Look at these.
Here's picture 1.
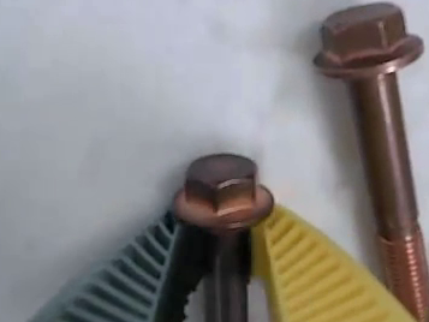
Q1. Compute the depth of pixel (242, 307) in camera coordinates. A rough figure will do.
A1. 13 centimeters

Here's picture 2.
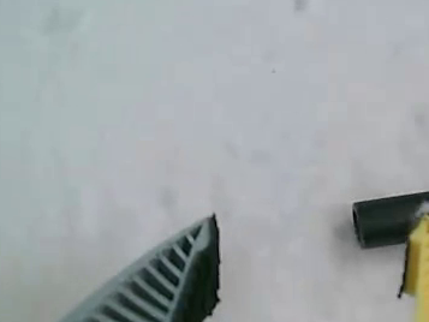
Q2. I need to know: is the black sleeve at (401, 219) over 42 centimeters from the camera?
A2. no

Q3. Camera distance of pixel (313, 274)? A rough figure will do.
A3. 20 centimeters

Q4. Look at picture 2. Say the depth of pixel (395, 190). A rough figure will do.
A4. 21 centimeters

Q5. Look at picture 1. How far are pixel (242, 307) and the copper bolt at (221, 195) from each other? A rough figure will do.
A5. 3 centimeters

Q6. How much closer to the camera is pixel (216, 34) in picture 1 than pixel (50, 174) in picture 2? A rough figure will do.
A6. 12 centimeters

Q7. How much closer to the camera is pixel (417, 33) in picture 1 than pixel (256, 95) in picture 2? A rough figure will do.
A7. 13 centimeters

